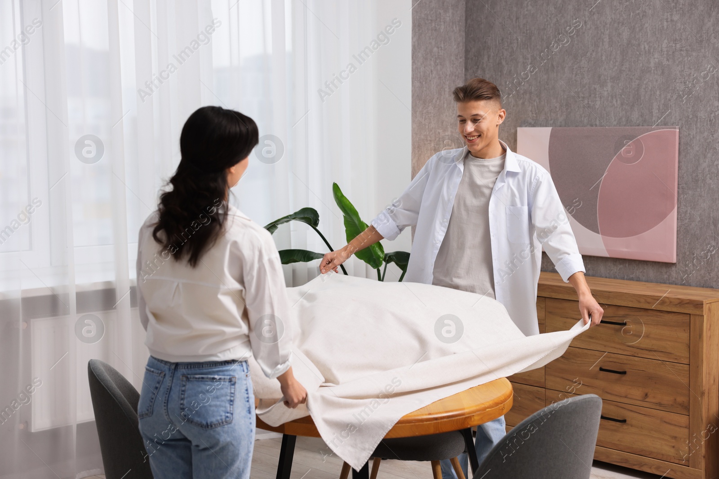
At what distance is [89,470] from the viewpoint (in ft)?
8.52

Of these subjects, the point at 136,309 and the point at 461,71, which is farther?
the point at 461,71

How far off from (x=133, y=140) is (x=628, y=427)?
7.96 feet

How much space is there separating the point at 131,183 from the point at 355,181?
121 cm

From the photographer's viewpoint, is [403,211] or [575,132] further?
[575,132]

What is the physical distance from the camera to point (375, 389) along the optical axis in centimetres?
139

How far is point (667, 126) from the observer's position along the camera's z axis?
2.88m

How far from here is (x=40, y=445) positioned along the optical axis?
2455 millimetres

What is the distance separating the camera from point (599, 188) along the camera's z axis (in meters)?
3.11

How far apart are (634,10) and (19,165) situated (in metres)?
2.78

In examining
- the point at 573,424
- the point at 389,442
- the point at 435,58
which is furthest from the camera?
the point at 435,58

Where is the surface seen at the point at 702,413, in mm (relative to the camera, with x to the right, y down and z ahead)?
(1357, 689, 2490)

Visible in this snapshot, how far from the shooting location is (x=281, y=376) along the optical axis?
1.25 m

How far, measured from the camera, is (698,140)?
2.80 m

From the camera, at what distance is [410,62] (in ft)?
11.2

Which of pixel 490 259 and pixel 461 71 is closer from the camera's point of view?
pixel 490 259

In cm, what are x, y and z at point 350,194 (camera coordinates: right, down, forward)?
(-5, -24, 338)

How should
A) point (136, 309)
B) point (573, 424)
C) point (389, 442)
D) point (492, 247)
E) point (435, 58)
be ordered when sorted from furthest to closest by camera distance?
point (435, 58) → point (136, 309) → point (492, 247) → point (389, 442) → point (573, 424)

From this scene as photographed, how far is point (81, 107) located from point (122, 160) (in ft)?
0.84

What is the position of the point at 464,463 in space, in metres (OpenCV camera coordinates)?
(0.43, 0.91, 2.55)

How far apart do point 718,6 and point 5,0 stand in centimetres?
287

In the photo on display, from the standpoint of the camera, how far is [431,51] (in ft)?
11.6

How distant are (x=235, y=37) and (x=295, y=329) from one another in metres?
1.81
